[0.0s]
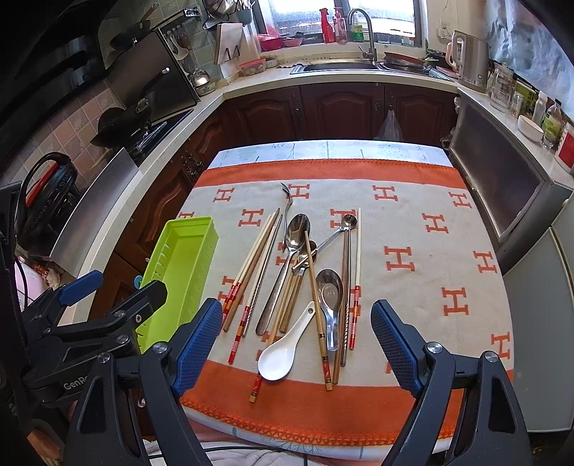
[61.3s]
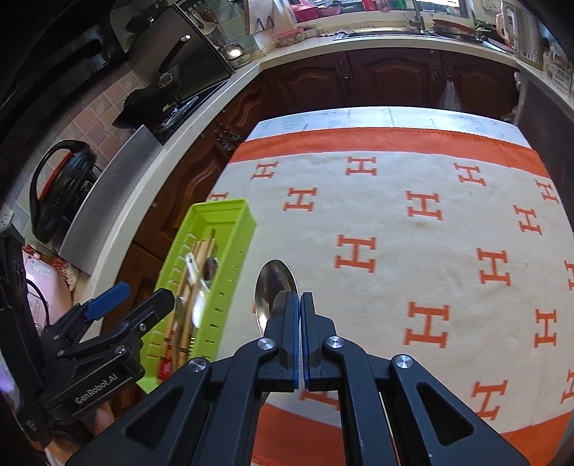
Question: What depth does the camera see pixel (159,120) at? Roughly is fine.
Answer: 570 millimeters

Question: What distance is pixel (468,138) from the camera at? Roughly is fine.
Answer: 270 millimeters

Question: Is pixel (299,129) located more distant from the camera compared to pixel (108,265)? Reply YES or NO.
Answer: YES

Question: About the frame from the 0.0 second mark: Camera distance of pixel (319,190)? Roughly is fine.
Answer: 436 millimeters

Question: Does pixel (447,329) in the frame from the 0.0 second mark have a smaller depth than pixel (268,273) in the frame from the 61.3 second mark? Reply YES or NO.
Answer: NO

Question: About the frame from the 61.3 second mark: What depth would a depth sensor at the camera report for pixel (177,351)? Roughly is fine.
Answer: 245 millimeters

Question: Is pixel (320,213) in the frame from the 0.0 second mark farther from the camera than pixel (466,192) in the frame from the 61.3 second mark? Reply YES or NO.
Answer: YES

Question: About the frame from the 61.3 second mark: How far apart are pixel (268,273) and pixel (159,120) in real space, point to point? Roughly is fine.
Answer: 784 millimeters

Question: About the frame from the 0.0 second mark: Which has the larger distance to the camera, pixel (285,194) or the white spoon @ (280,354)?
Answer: pixel (285,194)

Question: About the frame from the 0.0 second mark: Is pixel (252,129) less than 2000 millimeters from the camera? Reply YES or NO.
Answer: YES

